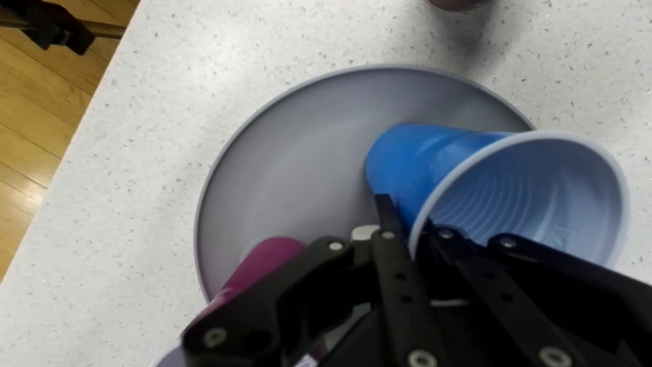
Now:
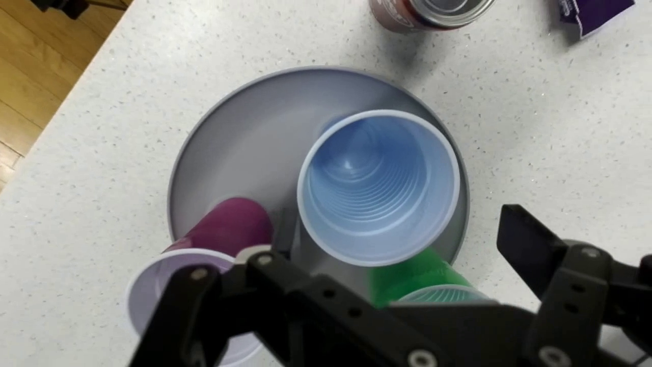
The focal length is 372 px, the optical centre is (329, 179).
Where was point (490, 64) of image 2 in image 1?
[581, 35]
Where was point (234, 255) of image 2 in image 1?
hidden
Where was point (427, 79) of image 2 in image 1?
[499, 66]
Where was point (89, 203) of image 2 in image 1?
[109, 259]
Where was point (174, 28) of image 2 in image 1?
[181, 45]
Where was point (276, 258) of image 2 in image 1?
on the gripper
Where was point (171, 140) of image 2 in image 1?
[192, 178]
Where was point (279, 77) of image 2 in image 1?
[311, 87]
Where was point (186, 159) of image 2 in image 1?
[210, 199]
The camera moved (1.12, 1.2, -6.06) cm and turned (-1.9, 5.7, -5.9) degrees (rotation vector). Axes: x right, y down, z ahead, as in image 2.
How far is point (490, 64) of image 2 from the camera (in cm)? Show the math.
Match in image 1: (581, 35)
Lens distortion: small
Without the rotation = (581, 35) rotated by (1.9, -5.7, 5.9) degrees = (546, 54)
Shift in x = 546 − 490 = 56 px
Pixels from centre = 546 − 329 = 217 px
Depth = (focal length × move right − pixels from centre × move ahead) ÷ shift = (372 × 1.12 − 217 × (-6.06)) ÷ 56 = (416.64 − (-1315.02)) ÷ 56 = 1731.66 ÷ 56 = 30.9 cm
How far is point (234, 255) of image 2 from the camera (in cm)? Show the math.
Match in image 1: hidden, so can't triangulate
Depth by eye ≈ 22.5 cm
